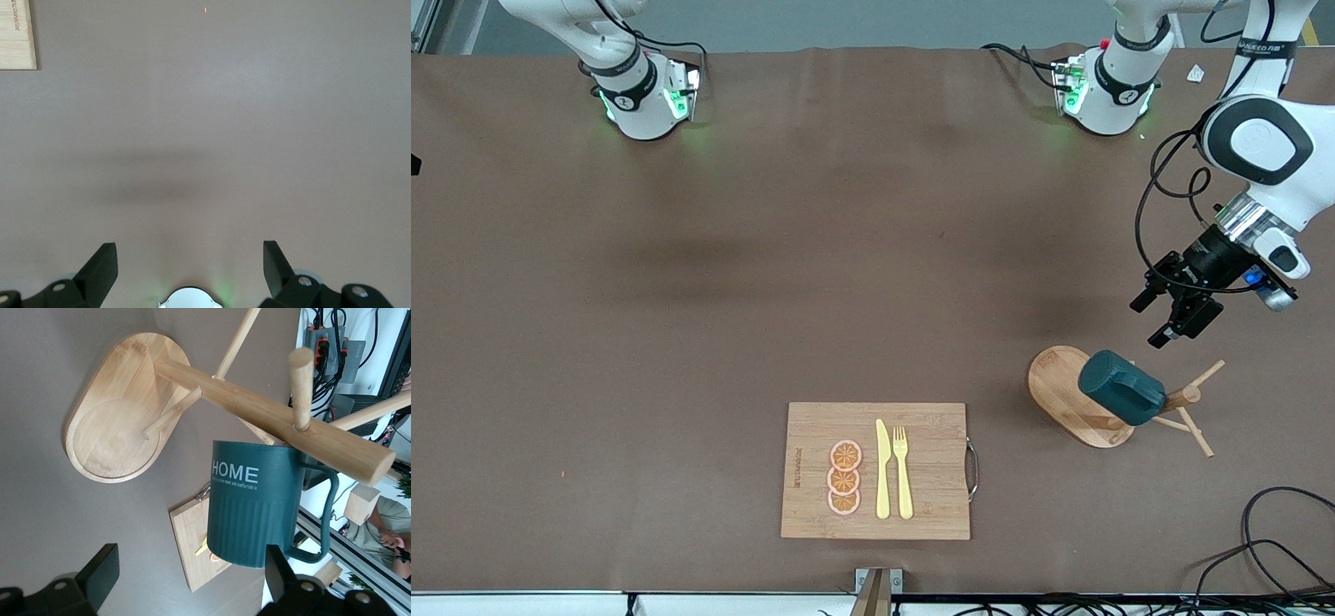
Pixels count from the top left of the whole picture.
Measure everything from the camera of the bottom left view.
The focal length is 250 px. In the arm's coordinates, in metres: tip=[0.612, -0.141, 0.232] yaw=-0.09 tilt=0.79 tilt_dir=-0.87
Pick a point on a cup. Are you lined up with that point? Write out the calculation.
Cup: at (254, 500)
Where the gripper would land if lowered vertically: (92, 431)
Error right in the image ~ 0.059 m
Error up in the image ~ 0.016 m, ignoring height (the point only appears below the landing spot because of the viewpoint)
Image right, in the arm's axes = (cos(yaw), sin(yaw)) = (cos(-0.09), sin(-0.09)) = (0.996, -0.090)
Image up, in the arm's axes = (-sin(yaw), cos(yaw)) = (0.090, 0.996)
Move = error right * image right + error up * image up = 0.059 * (0.996, -0.090) + 0.016 * (0.090, 0.996) = (0.060, 0.011) m
New position = tip + move = (0.612, -0.141) + (0.060, 0.011) = (0.672, -0.130) m
Length of the move = sqrt(0.060**2 + 0.011**2) = 0.061 m
Lined up (within 0.02 m)? 0.061 >= 0.02, so no
